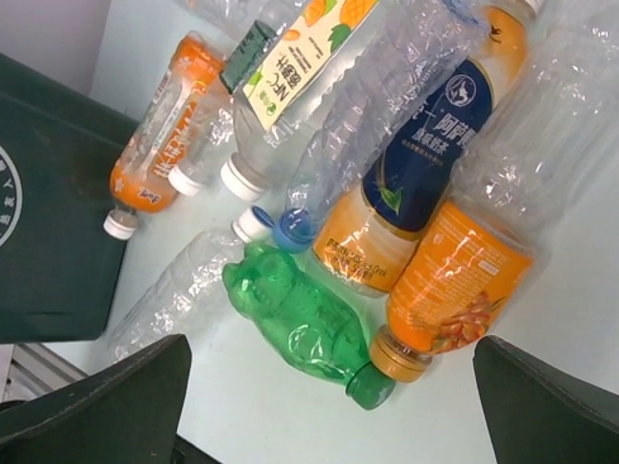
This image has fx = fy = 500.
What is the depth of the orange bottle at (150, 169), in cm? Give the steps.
Real size ≈ 21.8 cm
Opposite edges: (115, 237), (214, 49)
Size in the image = sqrt((214 - 115)^2 + (237 - 49)^2) = 212 px
Depth = focal length * real size / size in the image = 500 * 21.8 / 212 = 51.4 cm
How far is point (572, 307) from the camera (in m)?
0.29
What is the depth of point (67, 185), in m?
0.49
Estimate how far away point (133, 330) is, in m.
0.46
